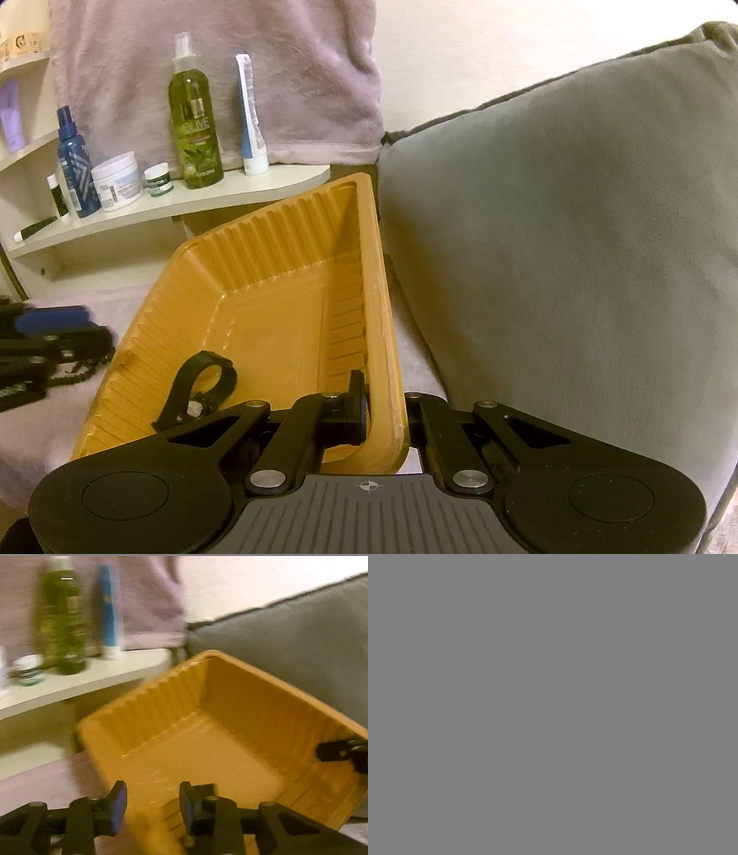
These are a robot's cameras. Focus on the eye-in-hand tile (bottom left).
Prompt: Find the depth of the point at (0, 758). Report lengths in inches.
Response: Approximately 11.8 inches

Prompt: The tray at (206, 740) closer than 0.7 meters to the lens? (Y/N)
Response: Y

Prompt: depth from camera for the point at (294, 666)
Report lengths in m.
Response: Approximately 0.313 meters

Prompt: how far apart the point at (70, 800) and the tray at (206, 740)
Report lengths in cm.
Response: Approximately 17.5 centimeters

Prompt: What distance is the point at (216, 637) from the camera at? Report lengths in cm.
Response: Approximately 39.1 centimeters

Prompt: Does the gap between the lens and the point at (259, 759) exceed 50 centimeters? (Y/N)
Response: N

